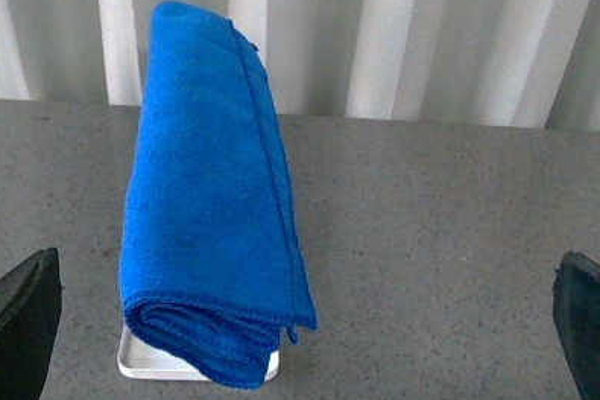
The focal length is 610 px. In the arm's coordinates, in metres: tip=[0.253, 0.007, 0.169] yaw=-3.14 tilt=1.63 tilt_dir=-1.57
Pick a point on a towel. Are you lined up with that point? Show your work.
Towel: pixel (210, 192)
Spot straight below the gripper: below the picture
Gap right in the picture ≈ -0.025 m
Gap up in the picture ≈ 0.208 m
Picture right, in the arm's axes = (cos(yaw), sin(yaw)) = (cos(-3.14), sin(-3.14)) = (-1.000, -0.002)
Picture up, in the arm's axes = (-sin(yaw), cos(yaw)) = (0.002, -1.000)
Move = gap right × picture right + gap up × picture up = -0.025 × (-1.000, -0.002) + 0.208 × (0.002, -1.000) = (0.025, -0.208) m
Goal = tip + move = (0.253, 0.007) + (0.025, -0.208) = (0.278, -0.201) m
Length of the move = √(0.025² + (-0.208)²) = 0.209 m
Lined up (within 0.02 m)? 0.209 ≥ 0.02, so no
